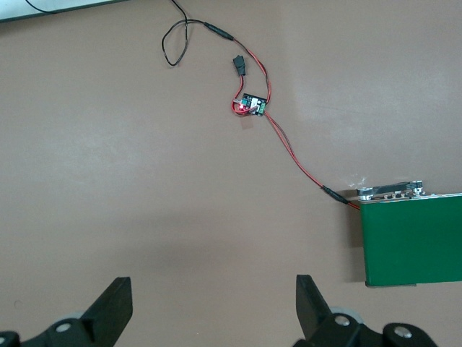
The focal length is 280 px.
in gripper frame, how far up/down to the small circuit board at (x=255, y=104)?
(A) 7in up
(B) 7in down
A

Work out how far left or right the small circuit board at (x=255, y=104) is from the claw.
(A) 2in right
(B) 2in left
A

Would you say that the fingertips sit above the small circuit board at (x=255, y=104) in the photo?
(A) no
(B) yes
A

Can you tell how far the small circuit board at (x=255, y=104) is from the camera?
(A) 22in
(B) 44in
A

